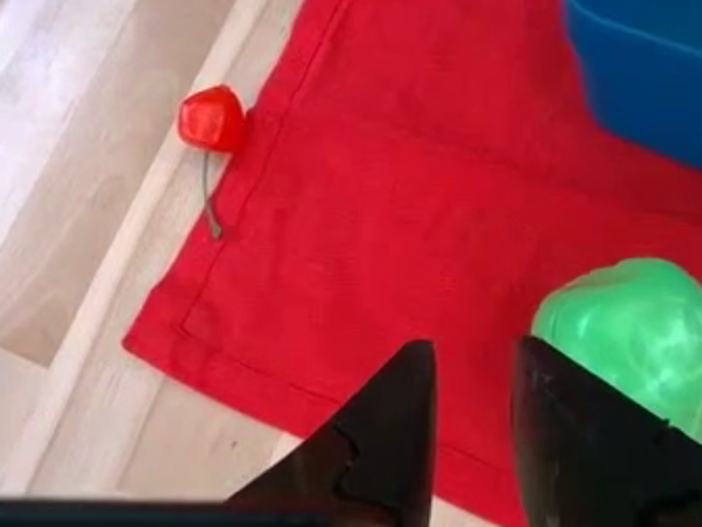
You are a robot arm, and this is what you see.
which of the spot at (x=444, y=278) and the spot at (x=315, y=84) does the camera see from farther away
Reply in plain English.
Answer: The spot at (x=315, y=84), it's more distant.
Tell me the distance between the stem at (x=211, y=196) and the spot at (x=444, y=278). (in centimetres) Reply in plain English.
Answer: Just about 9 centimeters.
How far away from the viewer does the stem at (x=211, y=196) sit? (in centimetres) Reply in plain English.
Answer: Estimated at 25 centimeters.
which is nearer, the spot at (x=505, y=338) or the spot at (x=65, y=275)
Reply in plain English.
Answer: The spot at (x=505, y=338) is the nearer one.
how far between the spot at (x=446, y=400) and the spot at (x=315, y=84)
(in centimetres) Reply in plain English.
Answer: About 13 centimeters apart.
